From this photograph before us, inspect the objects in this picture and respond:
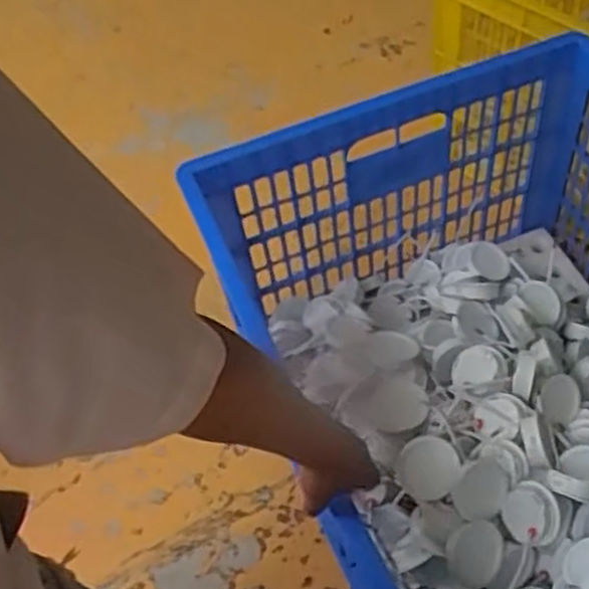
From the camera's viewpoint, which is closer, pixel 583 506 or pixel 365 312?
pixel 583 506

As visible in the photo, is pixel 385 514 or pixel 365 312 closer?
pixel 385 514

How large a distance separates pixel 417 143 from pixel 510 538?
577mm

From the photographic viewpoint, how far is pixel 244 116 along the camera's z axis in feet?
5.823

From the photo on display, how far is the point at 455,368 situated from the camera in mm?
1001

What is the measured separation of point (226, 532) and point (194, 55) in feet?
3.595

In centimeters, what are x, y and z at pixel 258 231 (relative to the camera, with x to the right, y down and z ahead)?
(-4.5, -8.8, 114.5)

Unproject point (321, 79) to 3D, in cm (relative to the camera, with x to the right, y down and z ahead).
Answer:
(6.7, -46.5, 174.4)

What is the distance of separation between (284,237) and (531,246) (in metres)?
0.465

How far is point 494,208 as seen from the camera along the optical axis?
137.6cm

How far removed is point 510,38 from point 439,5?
126mm

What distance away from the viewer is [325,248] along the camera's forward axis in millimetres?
1233

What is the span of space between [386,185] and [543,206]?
34.4cm

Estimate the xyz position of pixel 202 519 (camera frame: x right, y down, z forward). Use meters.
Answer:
(-0.131, 0.335, 1.196)

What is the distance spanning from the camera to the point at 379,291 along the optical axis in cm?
127.3

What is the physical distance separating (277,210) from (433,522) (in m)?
0.493

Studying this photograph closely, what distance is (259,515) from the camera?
118.5cm

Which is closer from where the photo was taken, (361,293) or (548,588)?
(548,588)

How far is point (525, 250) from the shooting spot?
53.22 inches

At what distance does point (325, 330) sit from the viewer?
1206mm

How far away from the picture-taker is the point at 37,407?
297 millimetres
